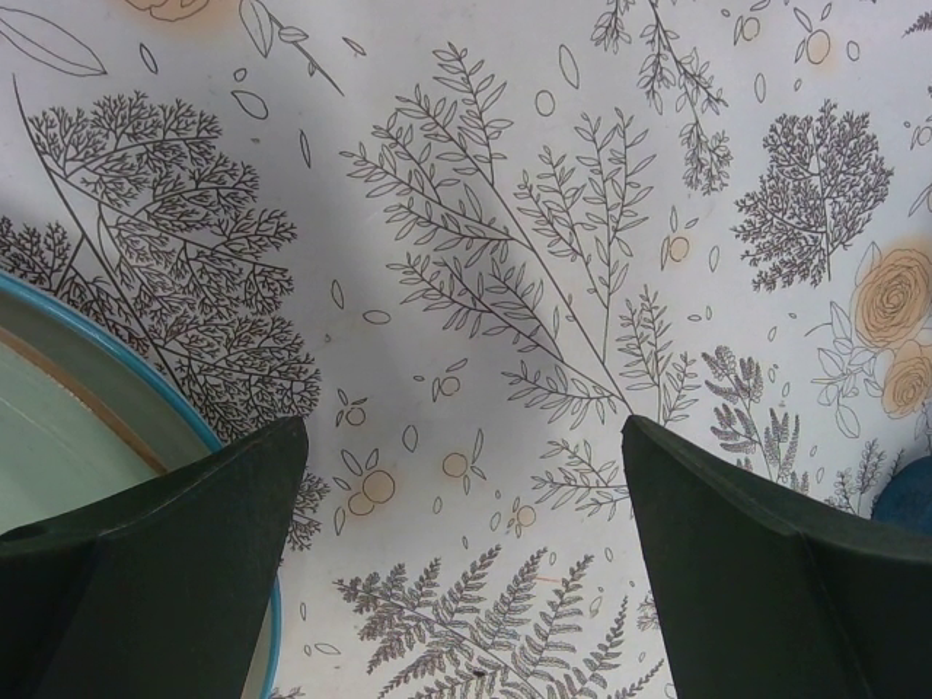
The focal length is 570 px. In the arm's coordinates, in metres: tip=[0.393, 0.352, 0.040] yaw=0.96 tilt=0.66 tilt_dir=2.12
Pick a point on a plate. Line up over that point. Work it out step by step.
Plate: pixel (121, 421)
Where the gripper would land: (440, 400)
Offset right in the image ≈ -0.083 m
Offset up in the image ≈ 0.004 m
Image right, in the arm's axes = (cos(yaw), sin(yaw)) = (cos(0.96), sin(0.96)) = (0.574, 0.819)
Image up, in the arm's axes = (-sin(yaw), cos(yaw)) = (-0.819, 0.574)
Move = offset right * image right + offset up * image up = -0.083 * (0.574, 0.819) + 0.004 * (-0.819, 0.574) = (-0.051, -0.066) m
New position = tip + move = (0.393, 0.352) + (-0.051, -0.066) = (0.342, 0.286) m
Length of the move = sqrt((-0.051)^2 + (-0.066)^2) = 0.083 m
Already lined up (within 0.02 m)? 0.083 >= 0.02, so no
